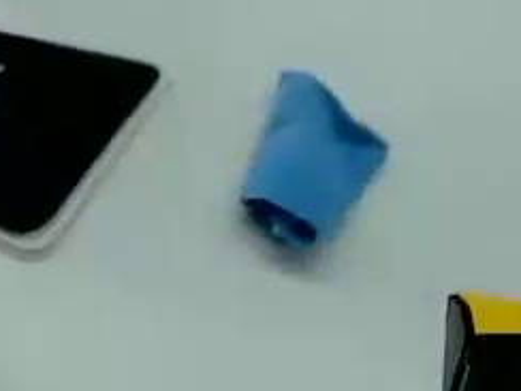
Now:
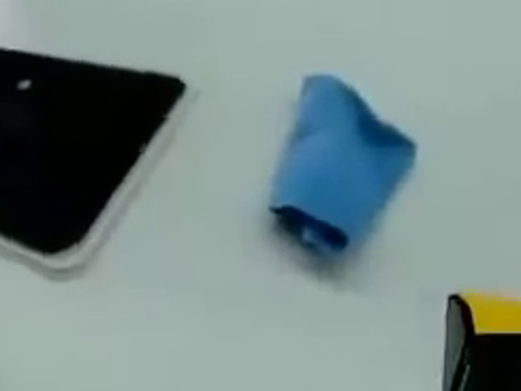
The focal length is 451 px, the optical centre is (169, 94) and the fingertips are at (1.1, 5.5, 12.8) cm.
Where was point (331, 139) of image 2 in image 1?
[304, 133]
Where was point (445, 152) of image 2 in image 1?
[419, 154]
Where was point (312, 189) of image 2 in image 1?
[285, 182]
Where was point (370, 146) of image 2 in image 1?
[343, 143]
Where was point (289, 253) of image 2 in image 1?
[259, 246]
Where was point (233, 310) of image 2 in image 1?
[203, 300]
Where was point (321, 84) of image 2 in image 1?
[297, 79]
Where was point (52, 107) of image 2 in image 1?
[26, 90]
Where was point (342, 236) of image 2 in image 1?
[311, 230]
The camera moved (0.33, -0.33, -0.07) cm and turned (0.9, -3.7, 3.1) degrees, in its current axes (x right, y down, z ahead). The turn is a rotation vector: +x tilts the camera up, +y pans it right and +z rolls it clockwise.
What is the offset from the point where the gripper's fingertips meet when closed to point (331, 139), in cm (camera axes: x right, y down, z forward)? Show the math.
Same point in image 1: (304, 133)
Lens distortion: too large to triangulate
Depth: about 22.3 cm
Right of the camera: about 8.4 cm
Down from the camera: about 2.3 cm
From the fingertips = (right, down, depth) - fingertips = (8.4, 2.3, 22.3) - (1.1, 5.5, 12.8) = (7.3, -3.2, 9.5) cm
Between the fingers? no
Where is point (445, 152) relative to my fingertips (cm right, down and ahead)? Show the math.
Same point in image 1: (419, 154)
Lens distortion: too large to triangulate
Depth: about 23.7 cm
Right of the camera: about 16.8 cm
Down from the camera: about 3.6 cm
From the fingertips = (right, down, depth) - fingertips = (16.8, 3.6, 23.7) - (1.1, 5.5, 12.8) = (15.7, -1.9, 10.9) cm
Between the fingers? no
